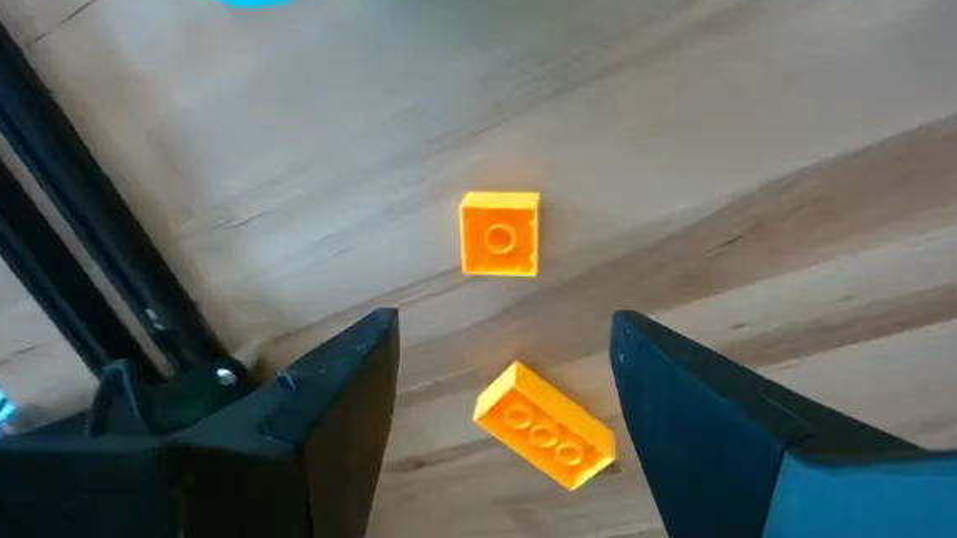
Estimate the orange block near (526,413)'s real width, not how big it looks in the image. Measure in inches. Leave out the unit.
1.5
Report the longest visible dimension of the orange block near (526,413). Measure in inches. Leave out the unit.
2.7
